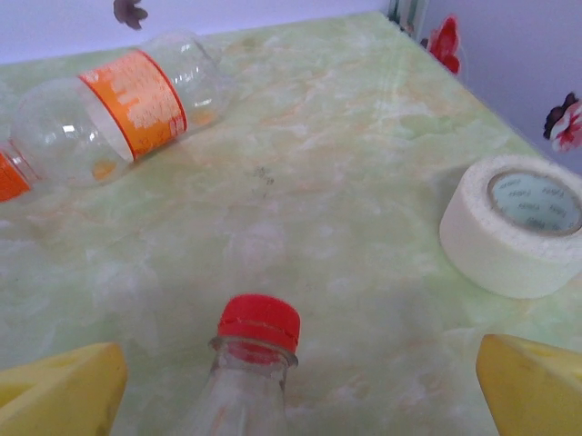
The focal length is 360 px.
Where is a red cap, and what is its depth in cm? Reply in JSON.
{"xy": [257, 317], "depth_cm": 11.9}
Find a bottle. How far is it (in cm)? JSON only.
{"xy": [79, 127], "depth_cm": 19.6}
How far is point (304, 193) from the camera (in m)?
0.220
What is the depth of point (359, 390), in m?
0.148
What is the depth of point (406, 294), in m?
0.175
